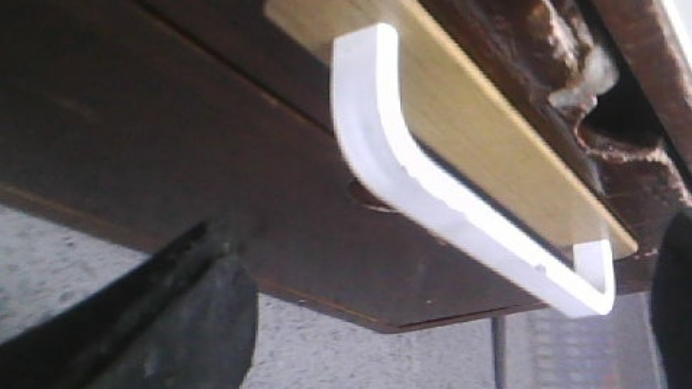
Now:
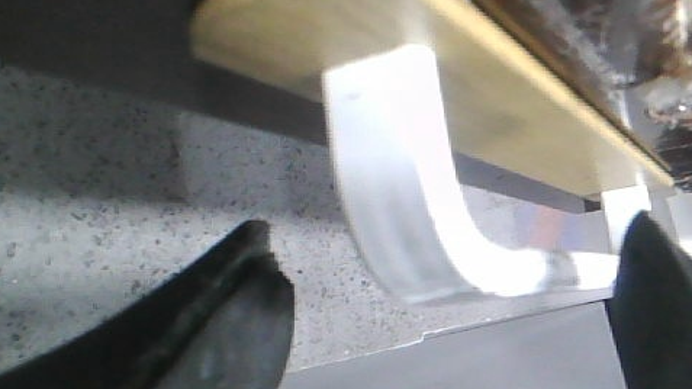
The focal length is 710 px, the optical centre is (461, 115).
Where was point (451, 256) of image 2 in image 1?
moved
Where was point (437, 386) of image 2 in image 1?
out of view
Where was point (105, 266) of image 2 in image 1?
out of view
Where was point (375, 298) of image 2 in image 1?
out of view
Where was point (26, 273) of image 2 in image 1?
out of view
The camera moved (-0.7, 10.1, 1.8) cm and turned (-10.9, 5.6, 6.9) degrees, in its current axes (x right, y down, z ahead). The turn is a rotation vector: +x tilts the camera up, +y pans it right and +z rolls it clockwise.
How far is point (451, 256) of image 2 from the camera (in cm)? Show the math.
Match in image 1: it moved, so can't triangulate
Estimated depth ≈ 8.7 cm
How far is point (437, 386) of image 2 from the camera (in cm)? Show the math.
Match in image 1: out of view, so can't triangulate
Estimated depth ≈ 37.4 cm
